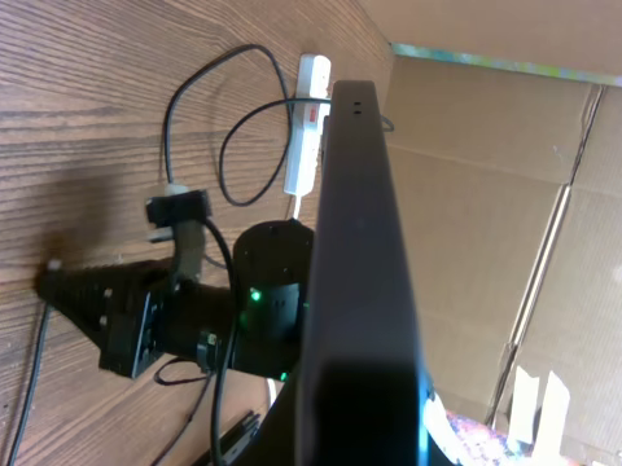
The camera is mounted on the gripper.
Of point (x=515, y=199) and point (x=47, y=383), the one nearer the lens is point (x=47, y=383).
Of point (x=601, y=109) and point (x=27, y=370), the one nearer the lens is point (x=27, y=370).
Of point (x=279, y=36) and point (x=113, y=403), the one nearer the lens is point (x=113, y=403).
